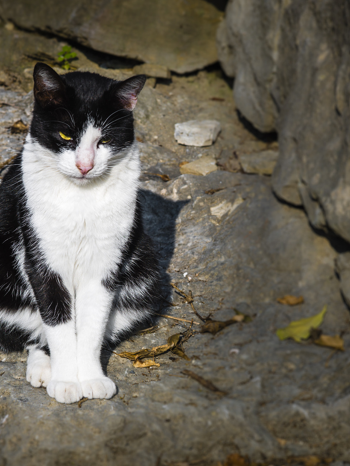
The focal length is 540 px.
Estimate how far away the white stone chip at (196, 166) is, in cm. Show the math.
Opposite edges: (181, 173), (215, 159)
True span ≈ 31.8 cm
Span in the image = √((215 − 181)² + (173 − 159)²) = 37 px
Depth = focal length × true span / span in the image = 540 × 31.8 / 37 = 464.1 cm
